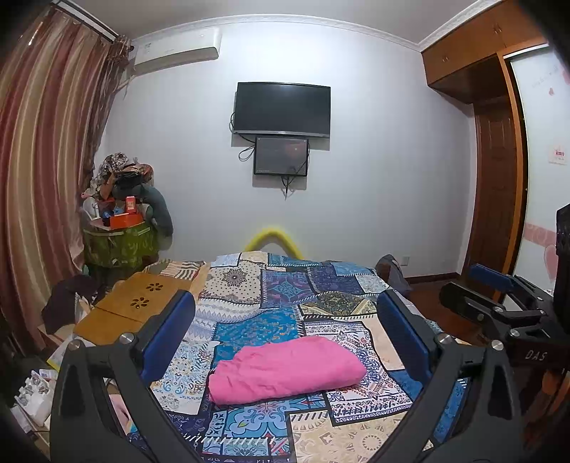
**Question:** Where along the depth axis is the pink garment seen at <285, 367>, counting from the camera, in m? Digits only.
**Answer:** 0.335

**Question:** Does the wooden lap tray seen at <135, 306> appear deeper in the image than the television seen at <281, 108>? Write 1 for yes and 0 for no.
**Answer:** 0

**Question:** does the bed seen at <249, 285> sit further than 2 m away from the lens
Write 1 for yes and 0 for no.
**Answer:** 0

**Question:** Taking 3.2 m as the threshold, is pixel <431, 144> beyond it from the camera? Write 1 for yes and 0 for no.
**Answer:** 0

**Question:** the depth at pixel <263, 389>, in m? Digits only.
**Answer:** 0.284

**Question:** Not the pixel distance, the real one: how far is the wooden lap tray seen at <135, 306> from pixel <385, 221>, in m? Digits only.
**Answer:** 1.896

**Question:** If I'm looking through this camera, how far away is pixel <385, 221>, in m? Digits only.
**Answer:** 1.810

